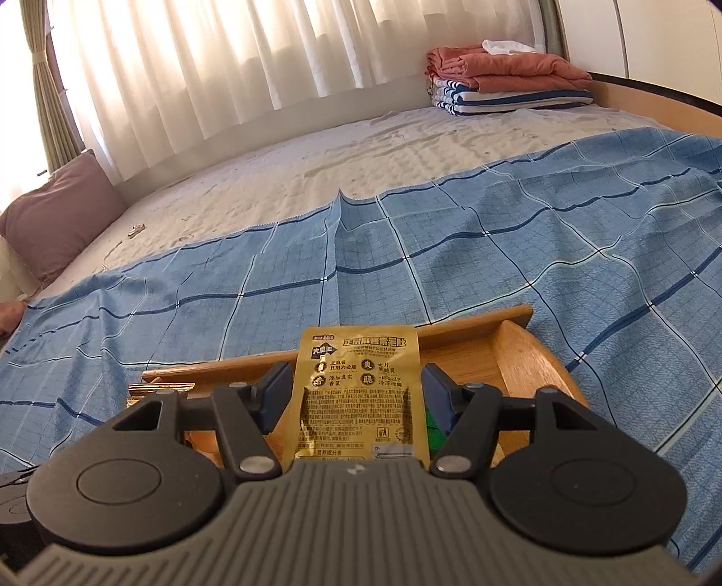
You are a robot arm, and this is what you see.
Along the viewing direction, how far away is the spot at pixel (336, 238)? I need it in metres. 0.422 m
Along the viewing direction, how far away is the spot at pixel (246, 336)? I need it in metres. 0.342 m
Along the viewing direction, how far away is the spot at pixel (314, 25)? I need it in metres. 1.019 m
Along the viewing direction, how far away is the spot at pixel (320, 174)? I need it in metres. 0.769 m
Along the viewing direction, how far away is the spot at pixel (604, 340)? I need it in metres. 0.208 m
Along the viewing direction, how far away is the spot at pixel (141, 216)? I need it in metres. 1.052 m
